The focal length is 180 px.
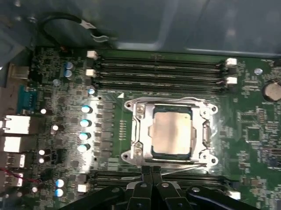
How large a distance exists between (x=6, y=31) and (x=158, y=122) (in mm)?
149

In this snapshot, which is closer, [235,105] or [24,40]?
[24,40]

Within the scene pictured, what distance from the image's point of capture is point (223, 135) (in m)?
0.190

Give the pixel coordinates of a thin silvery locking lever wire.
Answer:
(182, 169)

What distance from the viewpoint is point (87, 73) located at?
0.578ft

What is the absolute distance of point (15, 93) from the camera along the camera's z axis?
17.4 centimetres

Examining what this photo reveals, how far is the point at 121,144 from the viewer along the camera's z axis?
0.187 meters

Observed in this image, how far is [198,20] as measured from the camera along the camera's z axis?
142mm

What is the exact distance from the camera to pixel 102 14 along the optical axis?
0.478 ft

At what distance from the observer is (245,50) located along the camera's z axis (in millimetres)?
189

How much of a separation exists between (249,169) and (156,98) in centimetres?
12.6

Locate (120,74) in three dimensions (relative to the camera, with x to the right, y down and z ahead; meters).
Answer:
(-0.021, -0.035, 0.192)

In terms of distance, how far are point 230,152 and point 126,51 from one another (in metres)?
0.160

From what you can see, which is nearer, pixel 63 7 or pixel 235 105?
pixel 63 7

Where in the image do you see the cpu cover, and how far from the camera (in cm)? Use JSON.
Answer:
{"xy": [139, 126], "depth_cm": 18.5}

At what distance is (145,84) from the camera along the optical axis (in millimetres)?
194

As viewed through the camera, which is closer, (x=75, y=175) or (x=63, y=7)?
(x=63, y=7)

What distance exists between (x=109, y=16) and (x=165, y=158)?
0.147m

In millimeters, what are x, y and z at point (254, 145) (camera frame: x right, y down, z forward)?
(126, 42, 189)
